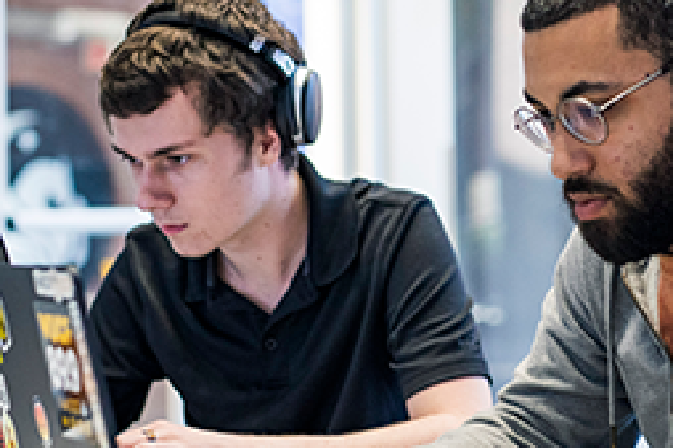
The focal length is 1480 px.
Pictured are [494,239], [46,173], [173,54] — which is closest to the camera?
[173,54]

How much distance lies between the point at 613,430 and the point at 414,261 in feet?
1.56

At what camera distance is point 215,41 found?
194 centimetres

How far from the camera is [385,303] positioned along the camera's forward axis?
2.00 meters

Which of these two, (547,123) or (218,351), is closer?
(547,123)

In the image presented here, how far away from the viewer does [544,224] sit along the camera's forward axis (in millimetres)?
5563

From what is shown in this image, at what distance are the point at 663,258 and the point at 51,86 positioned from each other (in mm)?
2942

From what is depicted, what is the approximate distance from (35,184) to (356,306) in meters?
2.39

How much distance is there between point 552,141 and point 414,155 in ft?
11.2

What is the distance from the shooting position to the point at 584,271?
5.32 ft

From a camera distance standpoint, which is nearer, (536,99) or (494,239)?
(536,99)

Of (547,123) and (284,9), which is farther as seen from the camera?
(284,9)

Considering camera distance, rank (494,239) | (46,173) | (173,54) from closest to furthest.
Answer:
(173,54) < (46,173) < (494,239)

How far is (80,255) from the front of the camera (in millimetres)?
4242

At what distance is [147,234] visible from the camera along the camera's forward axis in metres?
2.11

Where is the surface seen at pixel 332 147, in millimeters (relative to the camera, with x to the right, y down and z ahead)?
(-12, -254, 4876)

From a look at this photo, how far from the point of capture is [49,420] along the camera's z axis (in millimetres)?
1174

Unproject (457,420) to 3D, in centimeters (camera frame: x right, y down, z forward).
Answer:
(15, 24, 182)

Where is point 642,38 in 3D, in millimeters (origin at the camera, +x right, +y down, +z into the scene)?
(293, -178, 1394)

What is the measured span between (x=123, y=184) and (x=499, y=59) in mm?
1691

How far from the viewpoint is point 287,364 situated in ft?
6.54

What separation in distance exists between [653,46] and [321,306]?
73 cm

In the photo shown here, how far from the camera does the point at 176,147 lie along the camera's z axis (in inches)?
74.7
